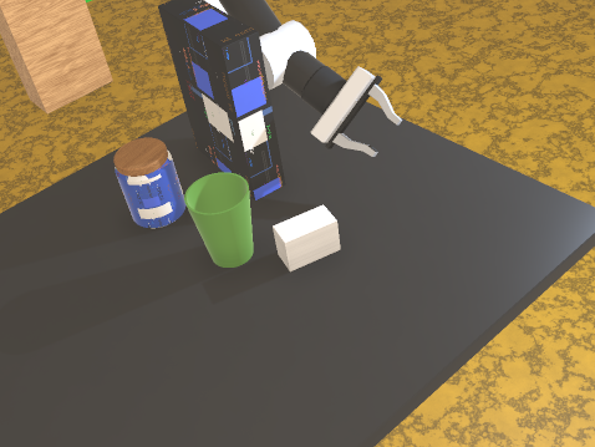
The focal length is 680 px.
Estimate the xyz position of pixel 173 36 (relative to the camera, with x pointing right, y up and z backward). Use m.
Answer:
(-0.188, 0.284, -1.032)

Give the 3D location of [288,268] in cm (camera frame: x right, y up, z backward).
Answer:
(-1.3, -6.3, -95.4)

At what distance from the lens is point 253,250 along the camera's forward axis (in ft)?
3.245

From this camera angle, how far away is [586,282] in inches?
69.26

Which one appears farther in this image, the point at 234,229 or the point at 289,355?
the point at 234,229

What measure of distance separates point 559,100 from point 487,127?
28.4cm

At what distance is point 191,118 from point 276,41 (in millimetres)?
229

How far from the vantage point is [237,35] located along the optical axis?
3.010 feet

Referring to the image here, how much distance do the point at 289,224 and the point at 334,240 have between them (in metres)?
0.068

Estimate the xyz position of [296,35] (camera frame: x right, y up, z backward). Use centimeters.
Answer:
(-0.1, 27.9, -101.7)

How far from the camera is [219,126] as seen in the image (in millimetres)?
1050

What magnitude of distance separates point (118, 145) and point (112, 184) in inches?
55.53

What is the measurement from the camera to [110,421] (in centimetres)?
80.5

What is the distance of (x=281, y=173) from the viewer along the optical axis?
1.078m

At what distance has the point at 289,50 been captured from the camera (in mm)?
1008

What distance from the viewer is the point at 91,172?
1191 mm

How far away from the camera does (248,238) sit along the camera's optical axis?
3.124 ft

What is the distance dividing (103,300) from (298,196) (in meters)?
0.335

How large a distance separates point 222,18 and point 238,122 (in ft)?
0.487
